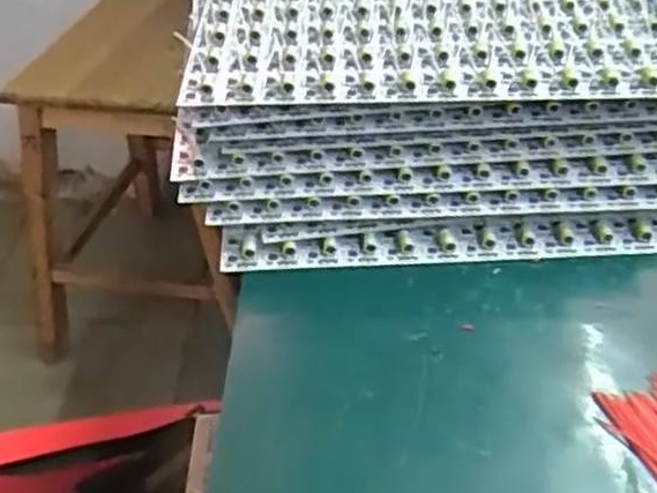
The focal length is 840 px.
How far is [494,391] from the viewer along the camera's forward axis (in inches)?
15.46

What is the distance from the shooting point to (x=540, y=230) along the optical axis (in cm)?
48.2

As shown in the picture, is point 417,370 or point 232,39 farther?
point 232,39

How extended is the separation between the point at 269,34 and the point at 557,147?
0.622 ft

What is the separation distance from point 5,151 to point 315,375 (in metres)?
1.51

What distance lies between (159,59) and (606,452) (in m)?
0.91

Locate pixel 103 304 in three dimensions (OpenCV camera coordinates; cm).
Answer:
(-38.9, 10.0, 144.7)

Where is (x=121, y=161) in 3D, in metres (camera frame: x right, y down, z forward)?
(-0.403, -0.166, 1.635)

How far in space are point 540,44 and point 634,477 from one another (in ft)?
0.87

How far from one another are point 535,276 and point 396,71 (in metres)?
0.14

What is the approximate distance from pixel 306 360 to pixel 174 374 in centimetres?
103.4

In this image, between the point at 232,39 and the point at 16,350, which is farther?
the point at 16,350

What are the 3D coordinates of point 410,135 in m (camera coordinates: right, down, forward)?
(0.047, -0.064, 0.481)

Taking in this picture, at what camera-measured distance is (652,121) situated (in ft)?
1.58

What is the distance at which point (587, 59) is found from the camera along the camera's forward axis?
1.604 feet

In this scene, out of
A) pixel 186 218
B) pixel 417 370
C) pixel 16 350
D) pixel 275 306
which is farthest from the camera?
pixel 186 218

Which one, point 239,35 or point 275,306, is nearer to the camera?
point 275,306

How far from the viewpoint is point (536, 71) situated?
479 millimetres

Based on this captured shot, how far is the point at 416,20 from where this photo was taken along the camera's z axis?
1.777 feet

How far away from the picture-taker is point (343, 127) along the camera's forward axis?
1.565 feet

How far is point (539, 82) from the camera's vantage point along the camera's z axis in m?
0.47

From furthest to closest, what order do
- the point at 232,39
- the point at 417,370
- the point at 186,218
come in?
the point at 186,218 → the point at 232,39 → the point at 417,370

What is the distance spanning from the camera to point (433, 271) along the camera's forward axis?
0.47 m
